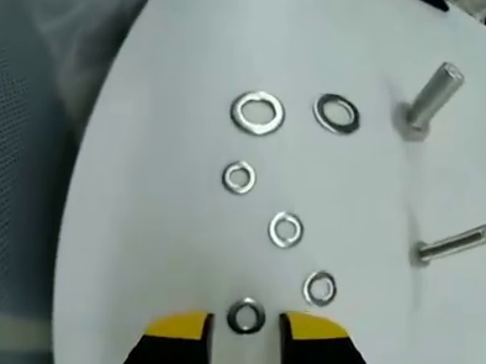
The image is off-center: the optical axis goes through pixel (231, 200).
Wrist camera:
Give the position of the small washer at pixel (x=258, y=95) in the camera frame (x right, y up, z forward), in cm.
(1.6, 7.2, 17.2)
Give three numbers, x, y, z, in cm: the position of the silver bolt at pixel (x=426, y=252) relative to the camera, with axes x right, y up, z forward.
(11.5, -3.2, 12.6)
